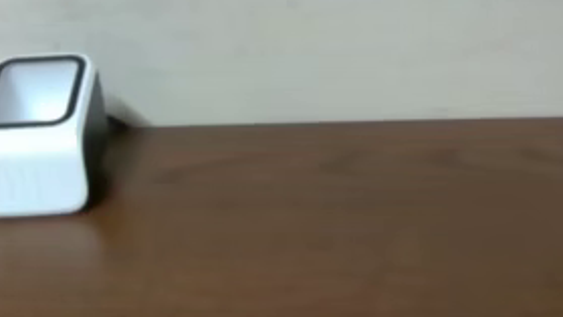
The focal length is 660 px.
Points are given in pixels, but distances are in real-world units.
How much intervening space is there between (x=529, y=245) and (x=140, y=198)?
0.941 ft

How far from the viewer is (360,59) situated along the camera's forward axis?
0.593 m

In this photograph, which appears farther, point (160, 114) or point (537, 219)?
point (160, 114)

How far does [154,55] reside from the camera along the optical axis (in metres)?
0.599

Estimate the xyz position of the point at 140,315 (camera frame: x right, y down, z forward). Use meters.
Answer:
(-0.082, 0.092, 0.380)

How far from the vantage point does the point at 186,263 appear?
428 mm

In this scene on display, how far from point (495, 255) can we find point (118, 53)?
0.372m

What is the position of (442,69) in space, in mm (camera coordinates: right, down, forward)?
(146, -79, 595)

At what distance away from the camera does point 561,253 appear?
411mm

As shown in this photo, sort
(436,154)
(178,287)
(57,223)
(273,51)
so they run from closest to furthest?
(178,287) < (57,223) < (436,154) < (273,51)

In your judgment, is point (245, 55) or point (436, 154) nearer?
point (436, 154)

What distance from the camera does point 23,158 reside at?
465 mm

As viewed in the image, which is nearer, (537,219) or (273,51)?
(537,219)

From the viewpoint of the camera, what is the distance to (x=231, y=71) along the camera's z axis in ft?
1.978

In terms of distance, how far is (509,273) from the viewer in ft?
1.294

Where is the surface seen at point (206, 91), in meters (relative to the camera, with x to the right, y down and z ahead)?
(-0.067, -0.059, 0.612)

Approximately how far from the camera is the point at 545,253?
1.353ft

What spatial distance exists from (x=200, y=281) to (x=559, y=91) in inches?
15.27

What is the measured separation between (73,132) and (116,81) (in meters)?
0.151

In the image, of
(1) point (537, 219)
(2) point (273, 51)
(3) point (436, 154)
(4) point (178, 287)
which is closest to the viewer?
(4) point (178, 287)

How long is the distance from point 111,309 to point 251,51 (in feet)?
0.937

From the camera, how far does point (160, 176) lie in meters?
0.543

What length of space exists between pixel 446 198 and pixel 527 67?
18.5 centimetres
